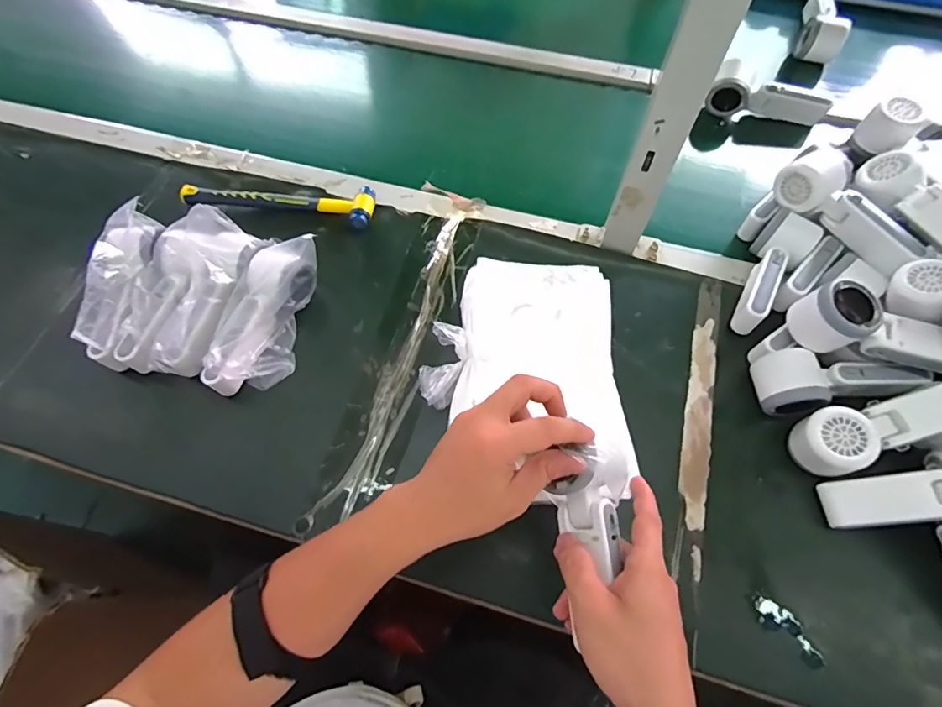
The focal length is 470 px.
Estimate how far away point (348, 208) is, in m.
0.594
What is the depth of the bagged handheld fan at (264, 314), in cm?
51.0
